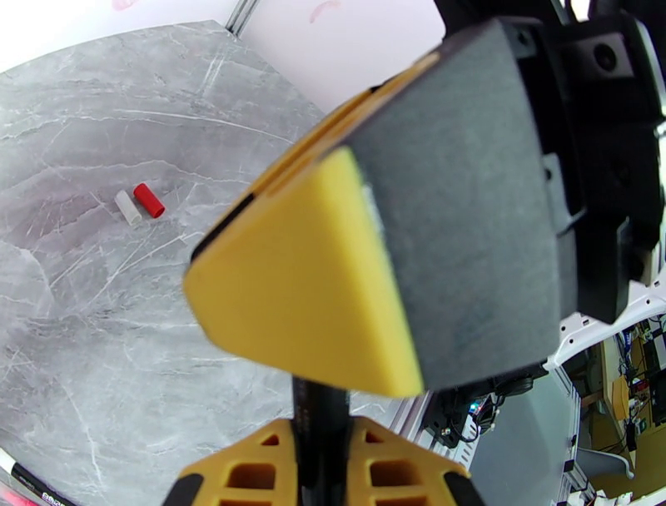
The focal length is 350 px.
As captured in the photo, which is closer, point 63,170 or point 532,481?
point 63,170

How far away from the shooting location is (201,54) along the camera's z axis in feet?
1.64

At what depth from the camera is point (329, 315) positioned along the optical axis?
4.3 cm

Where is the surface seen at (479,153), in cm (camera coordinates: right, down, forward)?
(1.9, -1.4, 3.9)

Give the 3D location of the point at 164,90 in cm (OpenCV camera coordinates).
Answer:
(-23.1, -24.7, 41.3)

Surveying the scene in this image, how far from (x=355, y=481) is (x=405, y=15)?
0.66 metres

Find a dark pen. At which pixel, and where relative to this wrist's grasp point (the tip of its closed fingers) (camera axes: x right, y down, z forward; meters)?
[321,408], offset (-0.003, -0.014, -0.013)

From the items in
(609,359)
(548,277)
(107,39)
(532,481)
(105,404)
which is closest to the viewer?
(548,277)

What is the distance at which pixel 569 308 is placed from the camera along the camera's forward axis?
0.06 metres

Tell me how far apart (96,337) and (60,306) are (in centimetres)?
4.5

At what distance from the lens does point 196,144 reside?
401 mm

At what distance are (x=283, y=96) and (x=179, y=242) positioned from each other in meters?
0.36

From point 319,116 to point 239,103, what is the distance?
0.533 ft

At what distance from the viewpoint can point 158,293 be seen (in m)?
0.29

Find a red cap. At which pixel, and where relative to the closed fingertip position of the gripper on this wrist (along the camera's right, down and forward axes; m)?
(151, 199), offset (-0.179, -0.113, 0.227)

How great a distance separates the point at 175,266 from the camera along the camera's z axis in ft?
1.03

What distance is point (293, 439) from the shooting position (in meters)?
0.08

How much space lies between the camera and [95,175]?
0.30 m

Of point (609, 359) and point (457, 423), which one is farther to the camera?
point (609, 359)
